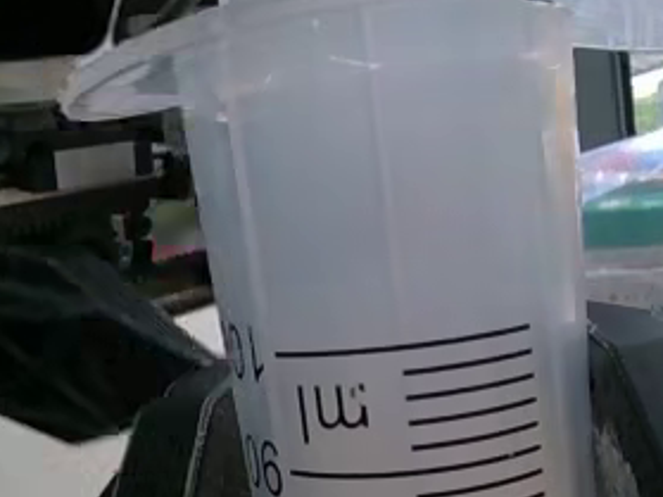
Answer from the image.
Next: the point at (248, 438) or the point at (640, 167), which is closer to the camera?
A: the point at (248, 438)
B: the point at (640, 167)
A: the point at (248, 438)
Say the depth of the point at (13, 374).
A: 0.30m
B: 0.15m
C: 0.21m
B: 0.15m
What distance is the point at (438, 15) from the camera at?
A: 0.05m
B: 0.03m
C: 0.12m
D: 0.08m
D: 0.08m
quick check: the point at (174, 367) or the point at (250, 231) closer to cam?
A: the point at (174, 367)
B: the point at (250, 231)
B: the point at (250, 231)
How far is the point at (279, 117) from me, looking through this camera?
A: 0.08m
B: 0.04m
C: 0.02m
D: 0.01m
A: 0.08m
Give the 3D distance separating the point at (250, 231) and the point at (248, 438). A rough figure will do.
0.02m.
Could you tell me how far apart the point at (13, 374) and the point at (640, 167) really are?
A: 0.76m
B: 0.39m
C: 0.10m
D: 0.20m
B: 0.39m
